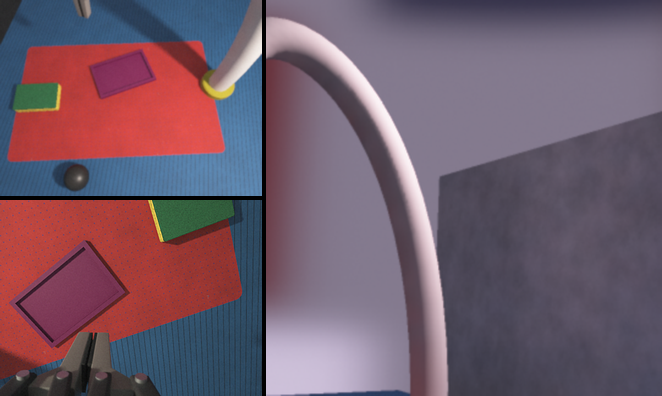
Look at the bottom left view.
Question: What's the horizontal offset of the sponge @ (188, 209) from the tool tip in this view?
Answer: 12.9cm to the right.

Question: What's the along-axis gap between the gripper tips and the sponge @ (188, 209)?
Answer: 20.6cm.

